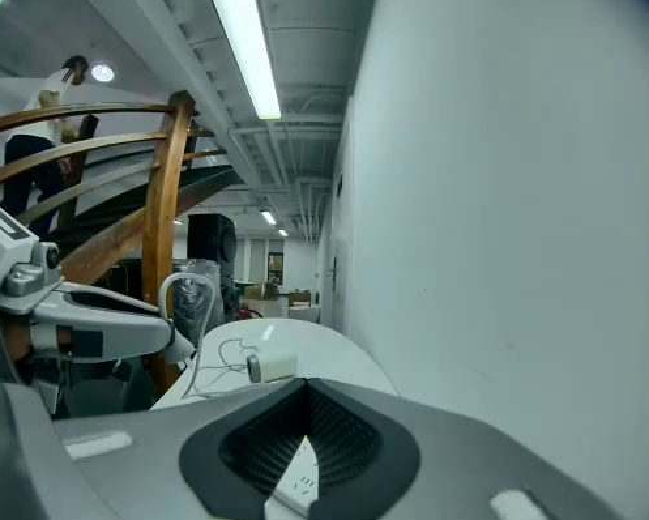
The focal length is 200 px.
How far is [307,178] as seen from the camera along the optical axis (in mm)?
2472

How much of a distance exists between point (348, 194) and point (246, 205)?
2.773 metres

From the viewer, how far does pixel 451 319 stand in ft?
0.900

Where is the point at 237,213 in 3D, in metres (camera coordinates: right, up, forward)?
(-1.666, 0.923, 3.611)

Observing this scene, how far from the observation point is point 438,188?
334 millimetres

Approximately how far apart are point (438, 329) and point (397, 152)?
45.8 centimetres

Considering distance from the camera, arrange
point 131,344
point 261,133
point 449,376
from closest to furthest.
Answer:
1. point 131,344
2. point 449,376
3. point 261,133

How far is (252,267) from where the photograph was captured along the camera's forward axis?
411.7 cm

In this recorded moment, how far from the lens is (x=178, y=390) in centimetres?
31.9

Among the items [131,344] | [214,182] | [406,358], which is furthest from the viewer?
[214,182]

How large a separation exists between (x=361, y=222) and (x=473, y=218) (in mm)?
676

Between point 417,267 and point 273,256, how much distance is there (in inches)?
155.93

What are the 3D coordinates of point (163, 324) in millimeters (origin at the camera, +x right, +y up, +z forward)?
(-121, -46, 118)

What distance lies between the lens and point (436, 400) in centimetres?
25.9

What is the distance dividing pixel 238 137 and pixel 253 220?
6.554ft

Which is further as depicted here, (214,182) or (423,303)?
(214,182)

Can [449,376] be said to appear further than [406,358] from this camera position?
No

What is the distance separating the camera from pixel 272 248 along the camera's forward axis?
4158 millimetres

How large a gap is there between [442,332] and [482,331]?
0.289 ft

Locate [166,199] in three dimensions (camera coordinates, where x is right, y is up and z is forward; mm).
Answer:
(-980, 412, 1028)

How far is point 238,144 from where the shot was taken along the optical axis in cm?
183.5

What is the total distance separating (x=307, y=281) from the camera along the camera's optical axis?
13.605ft

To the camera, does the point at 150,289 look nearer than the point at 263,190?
Yes
